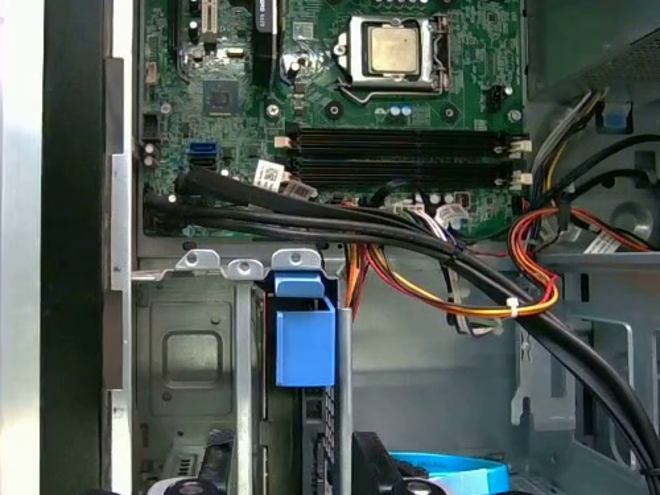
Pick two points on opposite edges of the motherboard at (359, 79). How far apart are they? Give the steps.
Physical size ≈ 24.4 cm
Opposite edges: (143, 79), (522, 79)
Apparent size = 522 - 143 = 379 px
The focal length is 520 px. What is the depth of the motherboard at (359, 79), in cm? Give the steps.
Depth = focal length × physical size / apparent size = 520 × 24.4 / 379 = 33.5 cm
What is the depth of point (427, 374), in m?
0.345
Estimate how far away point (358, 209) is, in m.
0.268
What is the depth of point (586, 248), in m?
0.298
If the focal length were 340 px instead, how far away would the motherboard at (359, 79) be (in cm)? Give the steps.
Depth = focal length × physical size / apparent size = 340 × 24.4 / 379 = 21.9 cm
